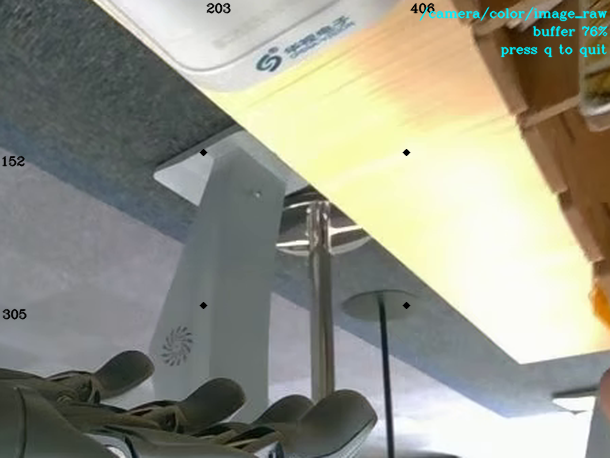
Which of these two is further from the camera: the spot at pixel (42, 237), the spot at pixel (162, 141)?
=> Farther: the spot at pixel (42, 237)
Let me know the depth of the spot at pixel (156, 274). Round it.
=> About 2.2 m from the camera.
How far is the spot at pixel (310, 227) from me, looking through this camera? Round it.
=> Around 1.8 m.
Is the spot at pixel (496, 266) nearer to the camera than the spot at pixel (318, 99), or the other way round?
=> The spot at pixel (318, 99) is in front.
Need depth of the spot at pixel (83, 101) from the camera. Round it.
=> I'd say 1.4 m.
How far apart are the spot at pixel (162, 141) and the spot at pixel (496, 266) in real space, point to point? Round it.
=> 1.2 m or so.
